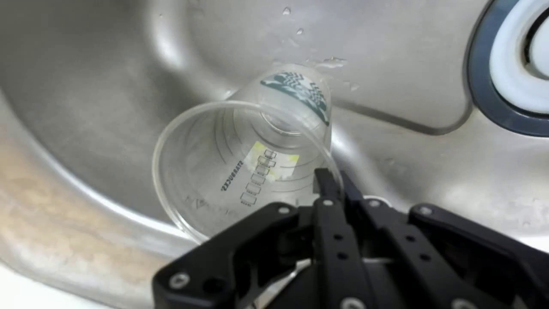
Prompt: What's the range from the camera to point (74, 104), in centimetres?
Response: 22.1 centimetres

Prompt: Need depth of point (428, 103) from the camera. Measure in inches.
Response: 12.4 inches

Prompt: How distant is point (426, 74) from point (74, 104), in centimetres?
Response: 29.8 centimetres

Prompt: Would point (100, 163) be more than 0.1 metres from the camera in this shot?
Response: yes

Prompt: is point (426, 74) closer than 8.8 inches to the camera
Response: no

